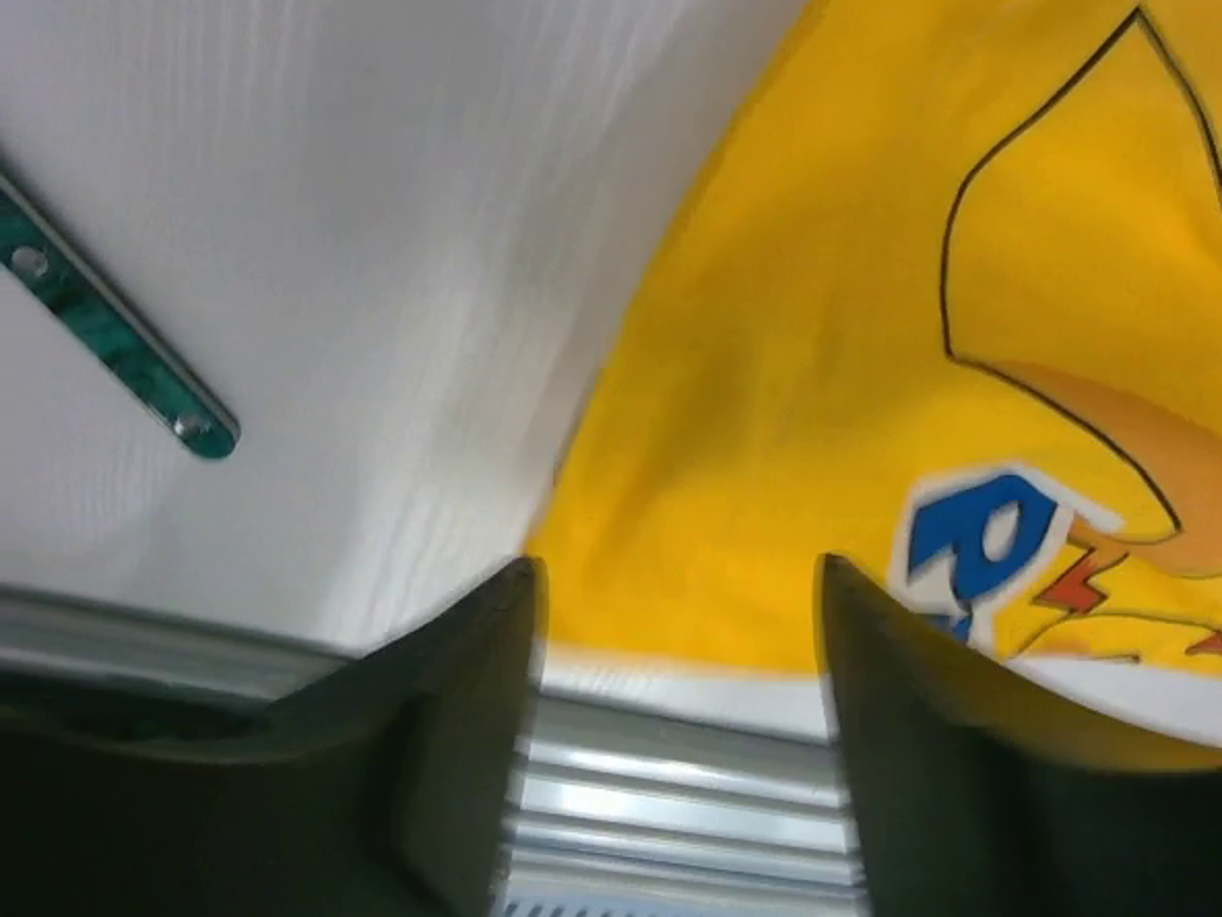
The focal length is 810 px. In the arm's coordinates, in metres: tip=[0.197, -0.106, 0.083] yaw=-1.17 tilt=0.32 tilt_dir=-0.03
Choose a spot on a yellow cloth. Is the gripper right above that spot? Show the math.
Yellow cloth: at (971, 333)
Spot straight below the gripper: (641, 394)
Offset right in the image: about 0.085 m
Offset up in the image: about 0.013 m
Image right, in the arm's axes = (cos(yaw), sin(yaw)) = (cos(-1.17), sin(-1.17)) = (0.390, -0.921)
Image up, in the arm's axes = (-sin(yaw), cos(yaw)) = (0.921, 0.390)
Move = offset right * image right + offset up * image up = 0.085 * (0.390, -0.921) + 0.013 * (0.921, 0.390) = (0.045, -0.073) m
Goal = tip + move = (0.197, -0.106) + (0.045, -0.073) = (0.242, -0.179) m
Distance to move = sqrt(0.045^2 + (-0.073)^2) = 0.086 m
Lined up (within 0.02 m)? 0.086 >= 0.02, so no
